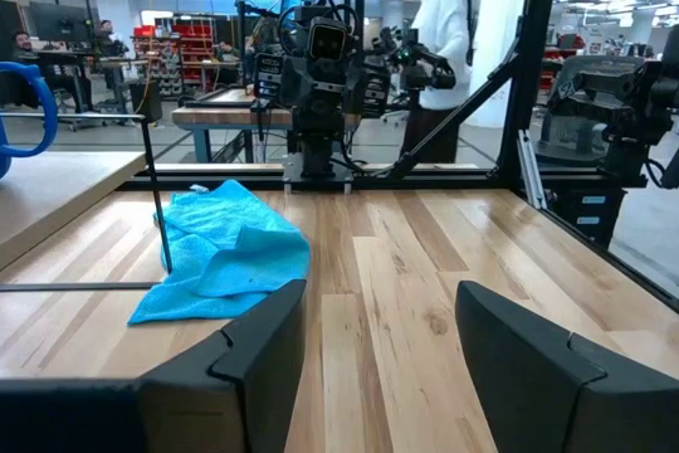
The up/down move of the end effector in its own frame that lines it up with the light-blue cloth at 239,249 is 0.120 metres down.
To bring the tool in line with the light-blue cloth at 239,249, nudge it left.
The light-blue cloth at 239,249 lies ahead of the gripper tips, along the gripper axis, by 0.321 metres.
